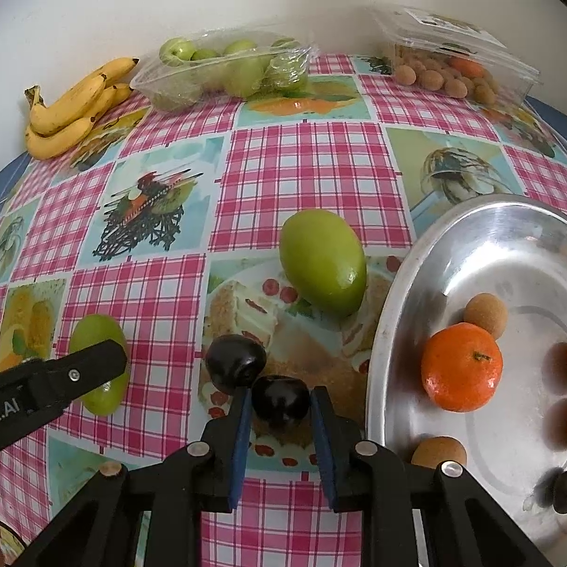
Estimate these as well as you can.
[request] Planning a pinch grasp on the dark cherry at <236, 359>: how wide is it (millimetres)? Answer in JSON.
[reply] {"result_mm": 26}
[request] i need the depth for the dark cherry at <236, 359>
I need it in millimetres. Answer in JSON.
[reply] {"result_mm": 125}
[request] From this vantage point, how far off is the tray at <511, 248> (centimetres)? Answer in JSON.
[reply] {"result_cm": 13.1}
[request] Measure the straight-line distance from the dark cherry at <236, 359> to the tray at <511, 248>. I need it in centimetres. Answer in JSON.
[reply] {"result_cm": 17.7}
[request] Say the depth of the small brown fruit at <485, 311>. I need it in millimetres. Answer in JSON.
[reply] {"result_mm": 114}
